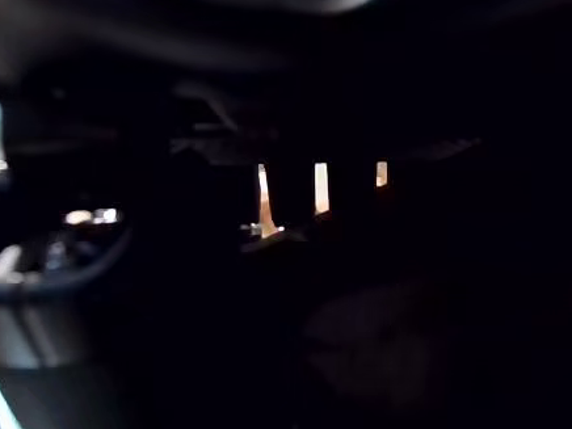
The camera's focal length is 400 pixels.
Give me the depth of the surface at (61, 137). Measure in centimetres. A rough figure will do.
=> It's about 6 cm away.
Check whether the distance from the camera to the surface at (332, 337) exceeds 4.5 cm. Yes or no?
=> Yes.
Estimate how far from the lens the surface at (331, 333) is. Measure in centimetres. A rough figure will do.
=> Roughly 8 cm from the viewpoint.
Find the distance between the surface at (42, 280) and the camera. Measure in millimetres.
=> It's 47 mm away.
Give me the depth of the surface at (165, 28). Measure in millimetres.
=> The surface at (165, 28) sits about 49 mm away.
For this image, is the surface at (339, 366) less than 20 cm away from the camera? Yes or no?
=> Yes.
